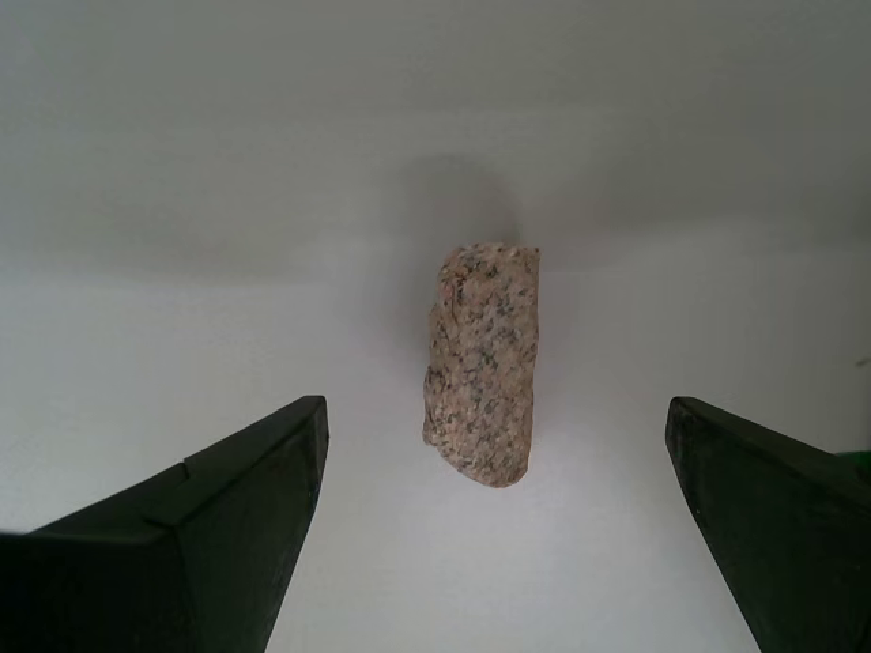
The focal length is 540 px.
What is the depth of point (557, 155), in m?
0.14
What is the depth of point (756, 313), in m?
0.16
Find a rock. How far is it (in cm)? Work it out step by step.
Position in the image: (485, 312)
Edges: (474, 479), (488, 243)
Size in the image = √((488 - 474)² + (479 - 243)²) = 236 px
True size ≈ 5.6 cm
Depth = focal length · true size / size in the image = 540 · 5.6 / 236 = 12.8 cm
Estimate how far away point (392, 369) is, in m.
0.16
